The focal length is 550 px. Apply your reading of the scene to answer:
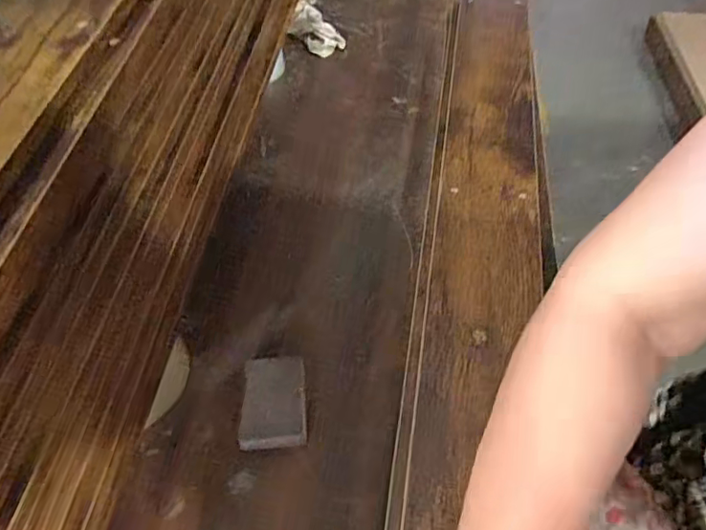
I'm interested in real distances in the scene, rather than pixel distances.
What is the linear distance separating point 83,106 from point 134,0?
0.368ft

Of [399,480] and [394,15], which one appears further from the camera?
[394,15]

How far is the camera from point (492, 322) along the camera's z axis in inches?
18.08

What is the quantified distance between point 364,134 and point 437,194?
0.516ft

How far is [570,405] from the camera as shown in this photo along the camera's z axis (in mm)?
286

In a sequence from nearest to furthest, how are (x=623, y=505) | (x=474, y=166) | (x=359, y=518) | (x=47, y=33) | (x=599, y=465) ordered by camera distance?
(x=599, y=465)
(x=623, y=505)
(x=47, y=33)
(x=359, y=518)
(x=474, y=166)

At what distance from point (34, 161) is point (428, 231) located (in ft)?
1.14

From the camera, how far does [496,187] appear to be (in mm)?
563

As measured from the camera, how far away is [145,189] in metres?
0.43

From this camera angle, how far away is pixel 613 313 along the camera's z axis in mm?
282

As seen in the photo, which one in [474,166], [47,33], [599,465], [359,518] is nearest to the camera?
[599,465]

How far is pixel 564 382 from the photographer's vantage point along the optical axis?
288mm

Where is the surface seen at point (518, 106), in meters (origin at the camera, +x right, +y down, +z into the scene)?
(0.193, -0.184, 0.639)

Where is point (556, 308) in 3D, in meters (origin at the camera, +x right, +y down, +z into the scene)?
(0.110, 0.024, 0.299)

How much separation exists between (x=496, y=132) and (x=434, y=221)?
14.9 centimetres

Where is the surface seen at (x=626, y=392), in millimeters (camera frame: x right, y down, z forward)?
(143, 67, 287)

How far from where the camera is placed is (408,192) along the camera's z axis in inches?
24.16

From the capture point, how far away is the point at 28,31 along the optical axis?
373 mm

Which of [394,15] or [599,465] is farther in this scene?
[394,15]

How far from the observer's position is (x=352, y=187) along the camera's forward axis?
618 millimetres

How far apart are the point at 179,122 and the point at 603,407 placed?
1.295ft

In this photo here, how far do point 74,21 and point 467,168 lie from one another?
0.38 metres
